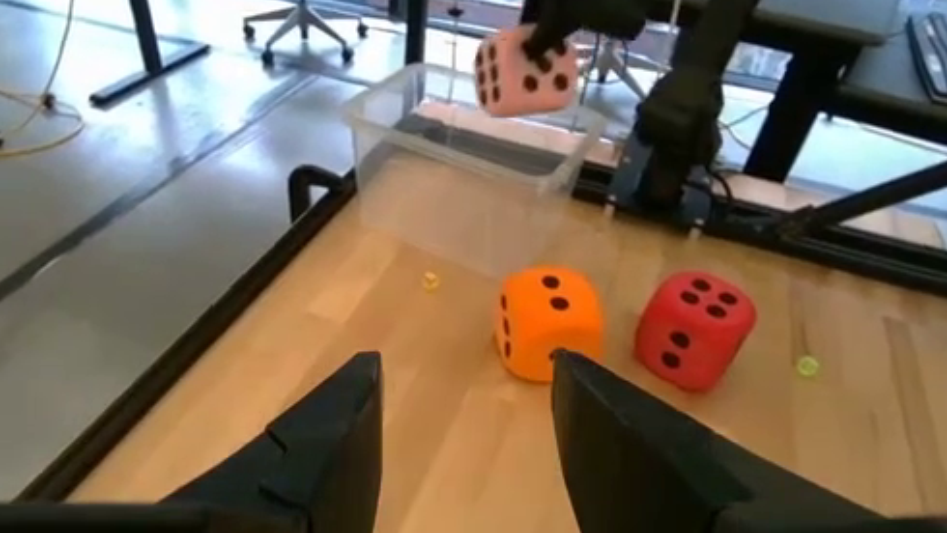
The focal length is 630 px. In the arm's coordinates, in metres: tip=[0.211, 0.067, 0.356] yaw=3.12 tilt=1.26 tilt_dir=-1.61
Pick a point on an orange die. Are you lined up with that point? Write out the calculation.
Orange die: pixel (551, 319)
Going straight down, the gripper lands: below the picture
Gap right in the picture ≈ 0.129 m
Gap up in the picture ≈ 0.321 m
Picture right, in the arm's axes = (cos(yaw), sin(yaw)) = (cos(3.12), sin(3.12)) = (-1.000, 0.022)
Picture up, in the arm's axes = (-sin(yaw), cos(yaw)) = (-0.022, -1.000)
Move = gap right * picture right + gap up * picture up = 0.129 * (-1.000, 0.022) + 0.321 * (-0.022, -1.000) = (-0.136, -0.318) m
New position = tip + move = (0.211, 0.067) + (-0.136, -0.318) = (0.075, -0.251) m
Length of the move = sqrt((-0.136)^2 + (-0.318)^2) = 0.346 m
Lined up (within 0.02 m)? 0.346 >= 0.02, so no
